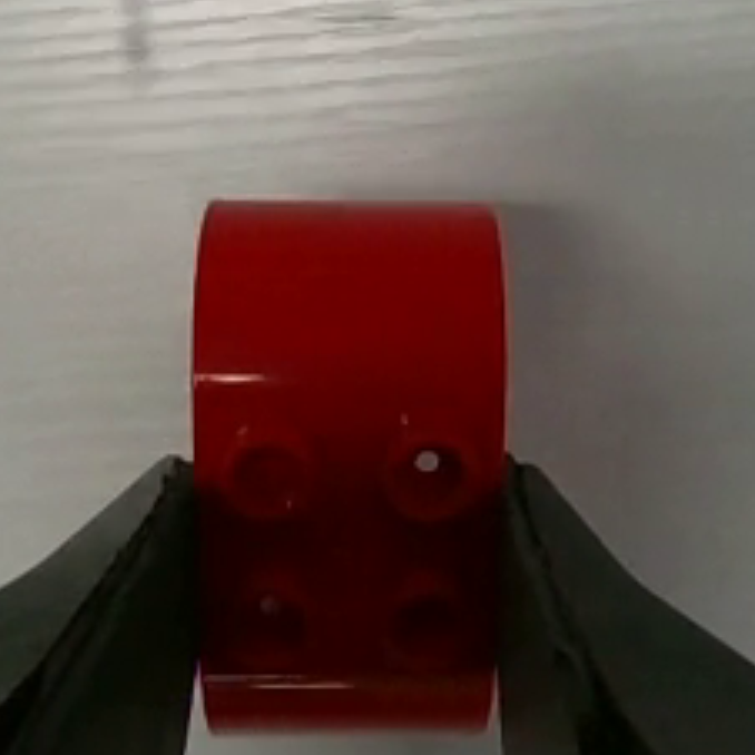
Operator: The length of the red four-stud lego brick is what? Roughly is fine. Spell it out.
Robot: Fifty-six millimetres.
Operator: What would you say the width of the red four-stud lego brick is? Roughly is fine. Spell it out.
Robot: Thirty-one millimetres.
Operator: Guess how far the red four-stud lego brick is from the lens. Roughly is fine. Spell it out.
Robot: One hundred thirty-one millimetres.
